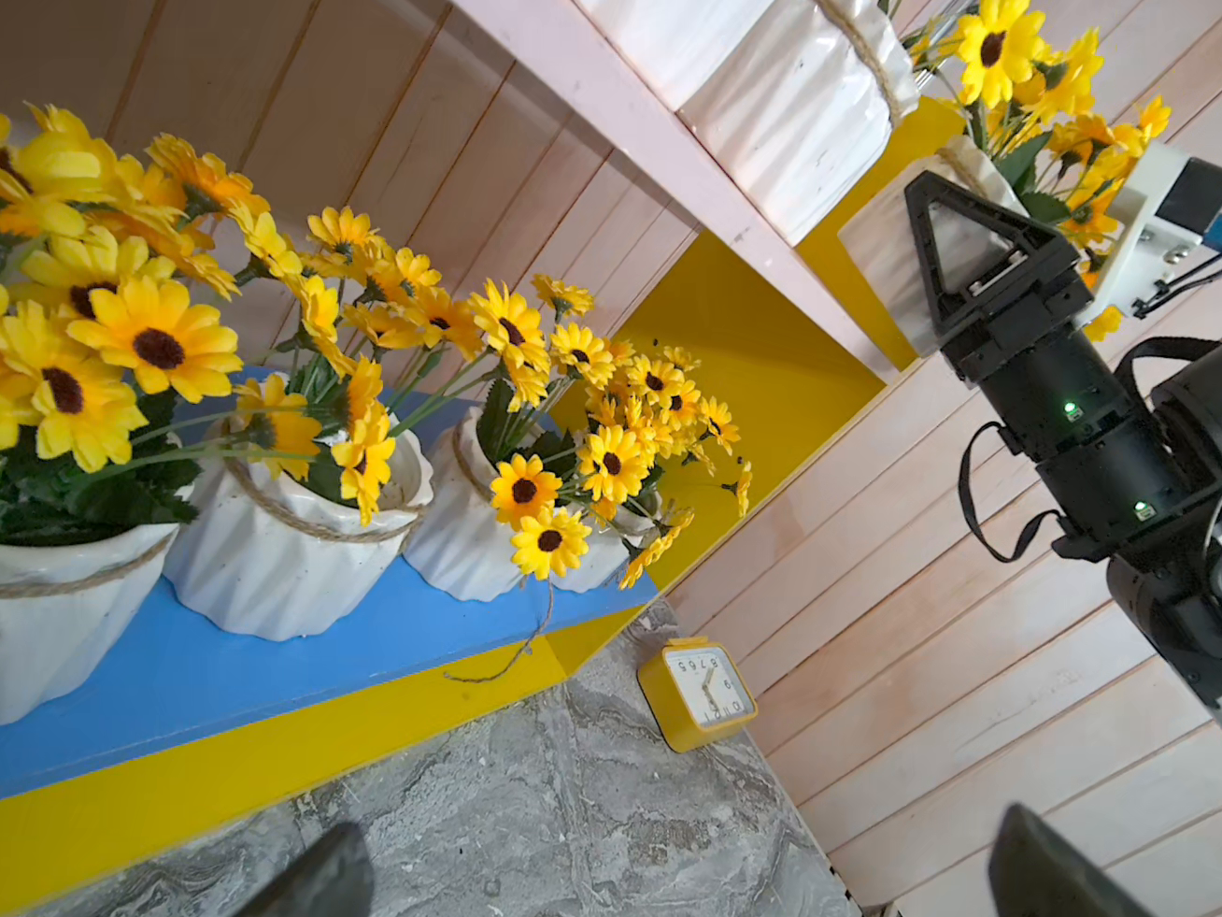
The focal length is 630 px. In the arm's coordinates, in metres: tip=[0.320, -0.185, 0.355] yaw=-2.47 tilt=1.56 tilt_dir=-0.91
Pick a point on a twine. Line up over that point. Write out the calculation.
Twine: pixel (270, 506)
Where the gripper would land: below the picture
Error right in the picture ≈ -0.099 m
Error up in the picture ≈ 0.148 m
Picture right, in the arm's axes = (cos(yaw), sin(yaw)) = (cos(-2.47), sin(-2.47)) = (-0.783, -0.622)
Picture up, in the arm's axes = (-sin(yaw), cos(yaw)) = (0.622, -0.783)
Move = error right · picture right + error up · picture up = -0.099 · (-0.783, -0.622) + 0.148 · (0.622, -0.783) = (0.170, -0.054) m
New position = tip + move = (0.320, -0.185) + (0.170, -0.054) = (0.490, -0.239) m
Distance to move = √(0.170² + (-0.054)²) = 0.178 m
Lined up before moving (within 0.02 m)? 0.178 ≥ 0.02, so no
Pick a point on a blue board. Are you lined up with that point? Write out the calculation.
Blue board: pixel (189, 681)
Where the gripper would land: below the picture
Error right in the picture ≈ -0.087 m
Error up in the picture ≈ 0.123 m
Picture right, in the arm's axes = (cos(yaw), sin(yaw)) = (cos(-2.47), sin(-2.47)) = (-0.783, -0.622)
Picture up, in the arm's axes = (-sin(yaw), cos(yaw)) = (0.622, -0.783)
Move = error right · picture right + error up · picture up = -0.087 · (-0.783, -0.622) + 0.123 · (0.622, -0.783) = (0.145, -0.042) m
New position = tip + move = (0.320, -0.185) + (0.145, -0.042) = (0.465, -0.227) m
Distance to move = √(0.145² + (-0.042)²) = 0.151 m
Lined up (within 0.02 m)? 0.151 ≥ 0.02, so no
